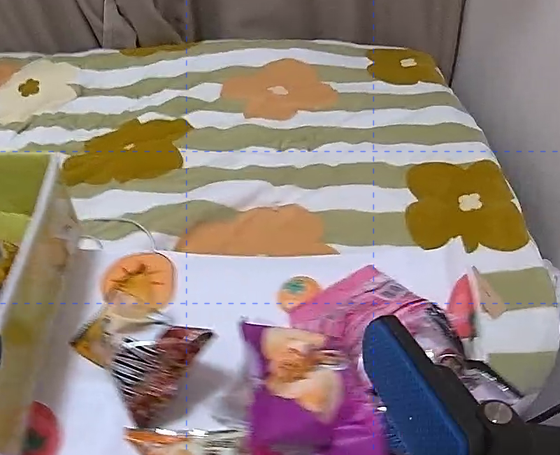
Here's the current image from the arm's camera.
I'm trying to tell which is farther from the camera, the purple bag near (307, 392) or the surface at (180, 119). The surface at (180, 119)
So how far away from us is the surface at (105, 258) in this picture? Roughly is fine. 45 cm
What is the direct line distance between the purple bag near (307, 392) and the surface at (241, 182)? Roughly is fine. 60 cm
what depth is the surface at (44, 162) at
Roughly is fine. 39 cm
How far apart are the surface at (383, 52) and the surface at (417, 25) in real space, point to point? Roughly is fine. 21 cm
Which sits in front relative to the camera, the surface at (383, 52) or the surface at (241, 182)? The surface at (241, 182)
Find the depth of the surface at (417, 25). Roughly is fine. 127 cm
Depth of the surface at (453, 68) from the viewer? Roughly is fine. 134 cm
